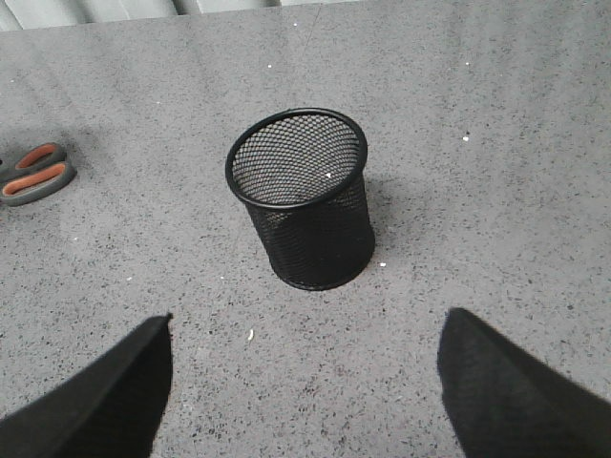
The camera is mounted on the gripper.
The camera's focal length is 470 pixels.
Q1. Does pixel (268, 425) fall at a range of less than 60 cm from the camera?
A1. Yes.

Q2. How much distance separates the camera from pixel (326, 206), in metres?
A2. Roughly 0.27 m.

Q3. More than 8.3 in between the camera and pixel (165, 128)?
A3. Yes.

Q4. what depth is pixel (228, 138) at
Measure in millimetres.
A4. Roughly 466 mm.

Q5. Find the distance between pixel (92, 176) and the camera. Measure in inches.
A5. Roughly 19 in.

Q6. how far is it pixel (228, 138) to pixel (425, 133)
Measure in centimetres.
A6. Roughly 19 cm.

